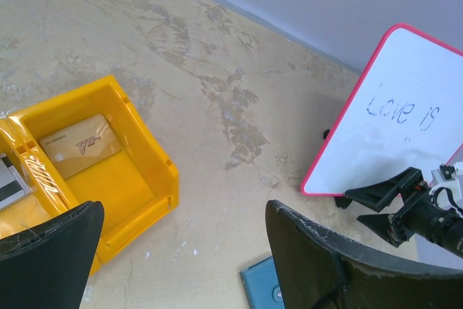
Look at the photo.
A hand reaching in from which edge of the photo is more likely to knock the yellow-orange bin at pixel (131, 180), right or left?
left
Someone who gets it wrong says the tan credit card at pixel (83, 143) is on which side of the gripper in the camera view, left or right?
right
